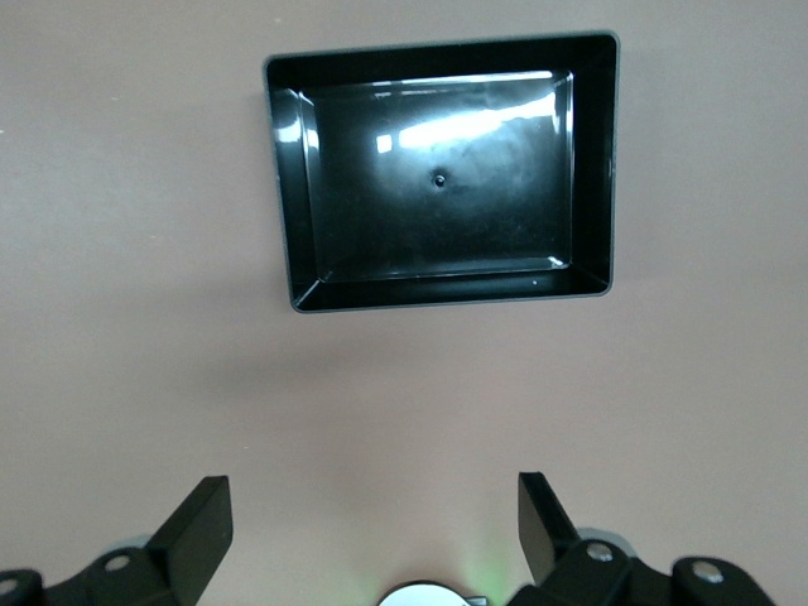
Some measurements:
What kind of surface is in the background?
A plain, smooth, beige-grey surface
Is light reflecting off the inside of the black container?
Yes, there are bright reflections.
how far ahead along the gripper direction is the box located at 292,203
14.3 in.
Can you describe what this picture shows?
A shiny black rectangular tray sits empty on a plain, light-coloured surface, with two dark gripper fingers reaching in from the bottom of the view.
